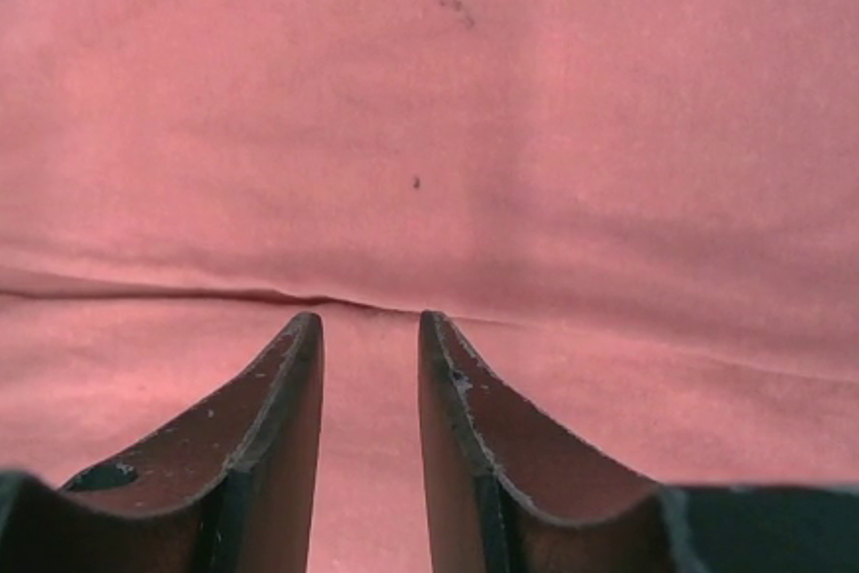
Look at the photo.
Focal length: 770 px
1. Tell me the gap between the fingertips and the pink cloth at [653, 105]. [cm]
Distance is 11.3 centimetres.
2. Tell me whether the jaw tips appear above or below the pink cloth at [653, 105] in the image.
The jaw tips appear below the pink cloth at [653, 105] in the image.
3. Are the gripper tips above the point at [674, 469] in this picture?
Yes.
